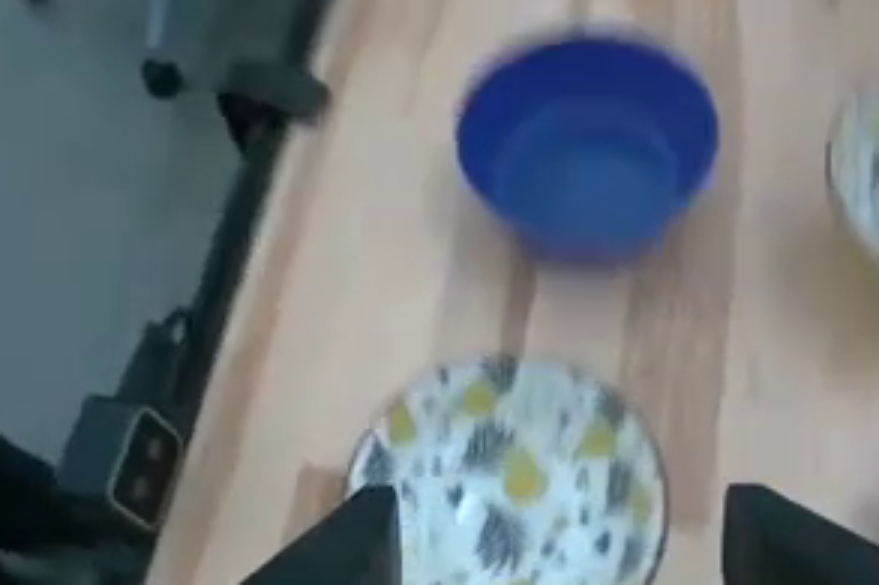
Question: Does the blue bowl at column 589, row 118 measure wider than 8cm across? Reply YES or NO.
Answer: YES

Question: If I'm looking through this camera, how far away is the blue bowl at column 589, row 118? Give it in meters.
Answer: 0.485m

